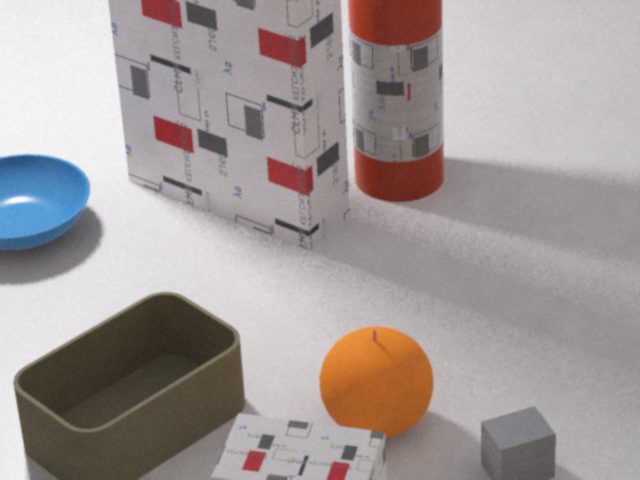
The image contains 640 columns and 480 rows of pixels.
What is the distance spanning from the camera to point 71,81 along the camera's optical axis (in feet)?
6.273

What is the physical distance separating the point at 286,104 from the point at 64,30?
0.452 metres

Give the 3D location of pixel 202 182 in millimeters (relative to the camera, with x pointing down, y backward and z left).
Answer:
(-48, -1715, 97)

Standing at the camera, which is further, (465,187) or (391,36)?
(465,187)

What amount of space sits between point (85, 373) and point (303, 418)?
0.535 ft

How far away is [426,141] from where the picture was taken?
1702 mm

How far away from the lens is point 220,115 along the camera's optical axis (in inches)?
65.34

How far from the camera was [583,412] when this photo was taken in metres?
1.500

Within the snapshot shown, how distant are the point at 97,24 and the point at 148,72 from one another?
32.8 centimetres

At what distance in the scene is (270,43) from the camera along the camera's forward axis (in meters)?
1.584

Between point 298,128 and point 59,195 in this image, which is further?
point 59,195

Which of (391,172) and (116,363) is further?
(391,172)

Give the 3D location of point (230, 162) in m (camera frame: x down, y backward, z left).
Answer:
(-0.063, -1.681, 0.072)

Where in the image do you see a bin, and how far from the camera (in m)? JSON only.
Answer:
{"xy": [123, 380], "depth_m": 1.547}

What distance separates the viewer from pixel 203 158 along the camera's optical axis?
169.9cm

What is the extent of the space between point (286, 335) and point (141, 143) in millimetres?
247

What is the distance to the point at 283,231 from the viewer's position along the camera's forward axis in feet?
5.527

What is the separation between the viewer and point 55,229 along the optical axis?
1665mm
